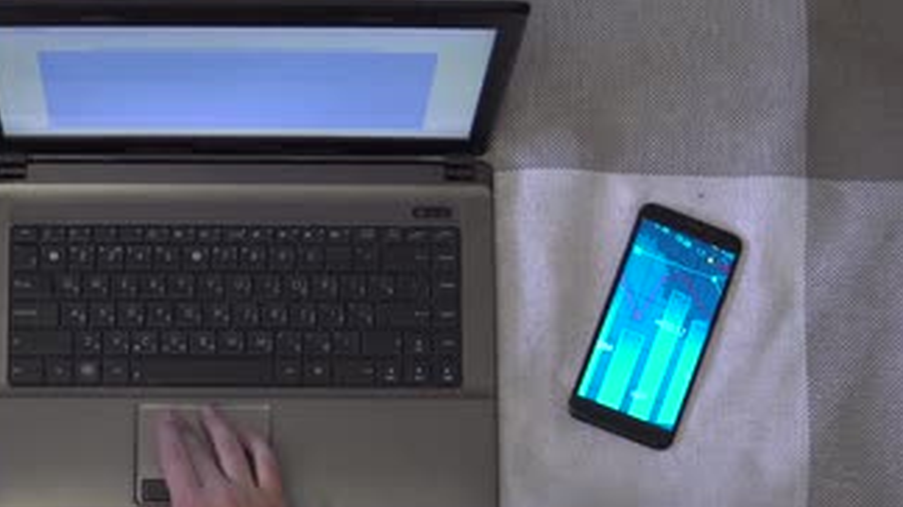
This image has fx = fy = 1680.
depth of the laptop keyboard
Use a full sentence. The laptop keyboard appears at a camera distance of 44.4 inches.
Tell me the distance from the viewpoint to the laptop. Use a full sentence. The laptop has a depth from the camera of 44.6 inches.
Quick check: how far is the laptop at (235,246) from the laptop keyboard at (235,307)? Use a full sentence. The real-world distance between the laptop at (235,246) and the laptop keyboard at (235,307) is approximately 1.6 inches.
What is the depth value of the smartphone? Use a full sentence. In this image, the depth of the smartphone is roughly 44.8 inches.
